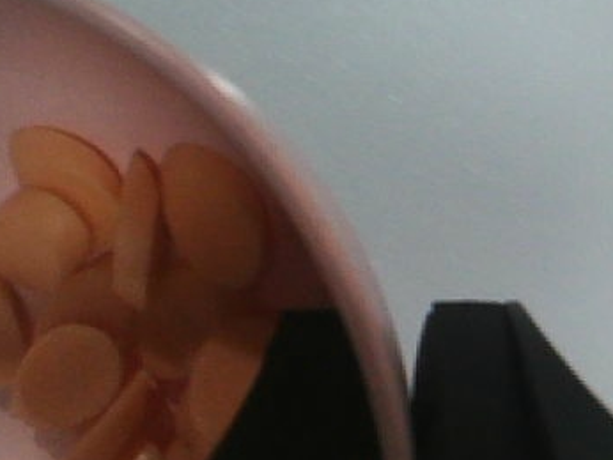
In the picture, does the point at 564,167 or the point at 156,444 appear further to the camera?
the point at 564,167

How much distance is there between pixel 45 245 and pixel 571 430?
9.6cm

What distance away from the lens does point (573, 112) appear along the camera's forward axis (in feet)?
0.915

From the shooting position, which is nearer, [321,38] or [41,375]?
[41,375]

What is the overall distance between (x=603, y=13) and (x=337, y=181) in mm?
106

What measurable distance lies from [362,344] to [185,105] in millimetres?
203

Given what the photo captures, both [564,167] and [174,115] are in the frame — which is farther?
[564,167]

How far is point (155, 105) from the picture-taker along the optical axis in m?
0.138

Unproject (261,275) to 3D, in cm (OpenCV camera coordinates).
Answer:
(-0.7, 0.7, 14.2)

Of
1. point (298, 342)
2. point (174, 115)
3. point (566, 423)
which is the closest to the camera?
point (566, 423)

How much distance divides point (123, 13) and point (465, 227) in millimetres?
143

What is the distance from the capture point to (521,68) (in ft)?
0.933

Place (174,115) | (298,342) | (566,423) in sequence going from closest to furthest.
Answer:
(566,423) → (298,342) → (174,115)

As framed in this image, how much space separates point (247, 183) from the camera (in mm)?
137

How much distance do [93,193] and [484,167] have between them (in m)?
0.163

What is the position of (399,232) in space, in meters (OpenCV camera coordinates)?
(0.030, 0.001, 0.285)

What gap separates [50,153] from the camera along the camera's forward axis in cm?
14.6

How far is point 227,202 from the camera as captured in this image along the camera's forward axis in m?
0.138

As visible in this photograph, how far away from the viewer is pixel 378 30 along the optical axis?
0.971 ft

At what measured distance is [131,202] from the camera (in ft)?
0.479

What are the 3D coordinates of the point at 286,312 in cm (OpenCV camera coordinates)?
(-0.3, 1.1, 11.9)

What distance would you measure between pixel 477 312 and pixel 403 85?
184 mm

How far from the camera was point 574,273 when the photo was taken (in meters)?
0.272
